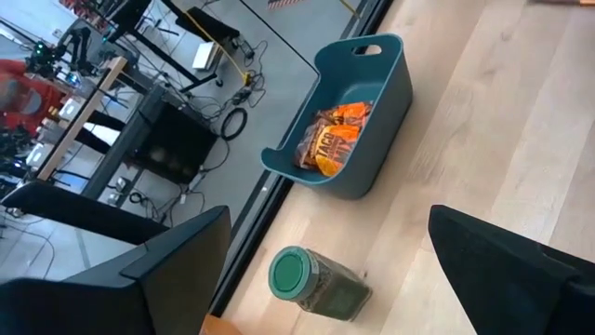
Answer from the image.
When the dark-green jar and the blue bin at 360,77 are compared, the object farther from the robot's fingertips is the blue bin.
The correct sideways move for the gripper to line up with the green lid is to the left.
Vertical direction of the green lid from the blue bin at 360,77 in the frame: down
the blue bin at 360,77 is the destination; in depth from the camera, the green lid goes farther
